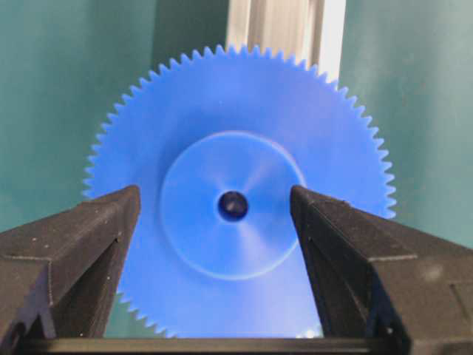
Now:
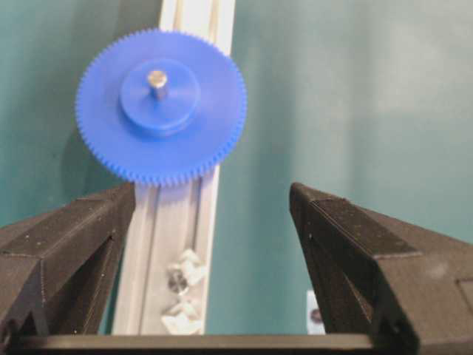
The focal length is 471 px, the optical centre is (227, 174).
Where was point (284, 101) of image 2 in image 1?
[415, 124]
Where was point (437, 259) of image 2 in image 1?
on the gripper
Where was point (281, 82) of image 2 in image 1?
[412, 87]
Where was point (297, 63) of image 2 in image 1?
[440, 50]
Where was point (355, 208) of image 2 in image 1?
on the gripper
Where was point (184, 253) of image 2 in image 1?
out of view
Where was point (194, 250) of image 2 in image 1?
out of view
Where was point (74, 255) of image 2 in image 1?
on the gripper
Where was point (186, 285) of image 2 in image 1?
out of view
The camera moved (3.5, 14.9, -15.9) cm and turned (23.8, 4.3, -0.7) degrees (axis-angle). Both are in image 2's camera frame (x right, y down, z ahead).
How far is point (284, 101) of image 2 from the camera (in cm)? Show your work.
In image 1: (415, 124)
Lens distortion: small
Without the rotation = (415, 124) rotated by (-23.8, -4.3, 0.7) degrees = (381, 326)
Disparity in y = 326 - 101 = 225 px
Pixels from centre = 326 - 174 = 152 px
Depth = (focal length * move down - pixels from centre * move ahead) / disparity = (471 * 14.9 - 152 * (-15.9)) / 225 = (7017.9 - (-2416.8)) / 225 = 9434.7 / 225 = 41.9 cm
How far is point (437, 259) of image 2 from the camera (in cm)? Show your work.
In image 1: it moves with the camera, so can't triangulate
Depth by eye: about 9.4 cm
